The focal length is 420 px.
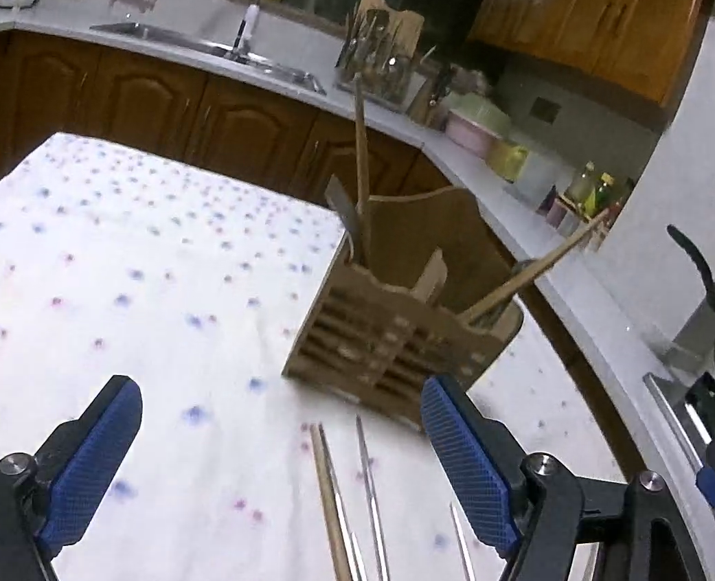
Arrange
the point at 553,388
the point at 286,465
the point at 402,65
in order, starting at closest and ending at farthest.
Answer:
1. the point at 286,465
2. the point at 553,388
3. the point at 402,65

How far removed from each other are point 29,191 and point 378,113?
1247 mm

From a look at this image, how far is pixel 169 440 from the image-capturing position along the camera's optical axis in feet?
0.78

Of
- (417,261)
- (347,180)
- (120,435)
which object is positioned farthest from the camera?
(347,180)

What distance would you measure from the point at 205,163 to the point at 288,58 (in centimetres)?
65.6

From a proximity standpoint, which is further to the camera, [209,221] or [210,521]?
[209,221]

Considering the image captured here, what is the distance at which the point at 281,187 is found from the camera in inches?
52.50

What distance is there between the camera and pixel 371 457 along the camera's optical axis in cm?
31.0

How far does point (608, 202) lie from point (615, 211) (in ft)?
0.17

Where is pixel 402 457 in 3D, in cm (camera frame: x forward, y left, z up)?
(32.5, -4.1, -13.4)

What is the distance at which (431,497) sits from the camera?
0.995ft

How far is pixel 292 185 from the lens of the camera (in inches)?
52.47

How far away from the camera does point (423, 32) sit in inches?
66.53

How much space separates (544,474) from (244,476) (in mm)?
219

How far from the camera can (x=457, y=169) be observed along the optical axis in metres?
1.16

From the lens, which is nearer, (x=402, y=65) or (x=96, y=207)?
(x=96, y=207)

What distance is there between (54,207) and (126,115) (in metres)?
0.95

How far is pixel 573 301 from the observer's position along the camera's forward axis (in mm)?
685

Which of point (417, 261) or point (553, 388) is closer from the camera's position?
point (417, 261)

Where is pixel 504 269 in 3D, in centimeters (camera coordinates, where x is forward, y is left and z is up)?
(33.9, -12.3, 1.6)

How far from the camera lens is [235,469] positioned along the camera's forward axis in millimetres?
249

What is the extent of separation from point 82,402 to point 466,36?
2104mm

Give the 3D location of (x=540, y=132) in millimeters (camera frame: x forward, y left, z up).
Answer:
(1558, -783, 628)
